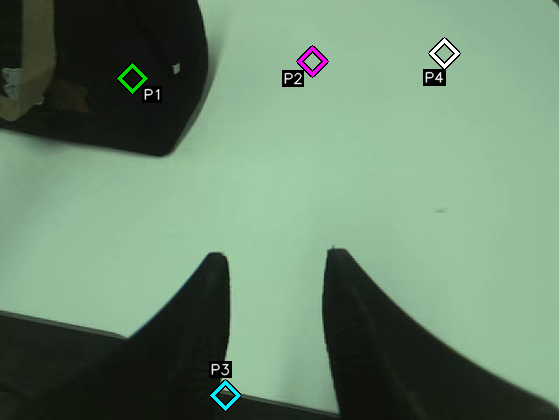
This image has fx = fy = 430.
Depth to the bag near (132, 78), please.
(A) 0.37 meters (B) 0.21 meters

A

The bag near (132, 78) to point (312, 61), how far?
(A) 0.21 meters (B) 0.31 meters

A

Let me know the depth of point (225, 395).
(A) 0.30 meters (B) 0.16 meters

A

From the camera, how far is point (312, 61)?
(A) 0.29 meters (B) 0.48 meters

B

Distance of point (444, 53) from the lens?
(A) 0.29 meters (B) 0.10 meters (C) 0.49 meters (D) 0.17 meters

C

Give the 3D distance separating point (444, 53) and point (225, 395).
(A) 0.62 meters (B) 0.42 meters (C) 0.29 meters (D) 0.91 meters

B

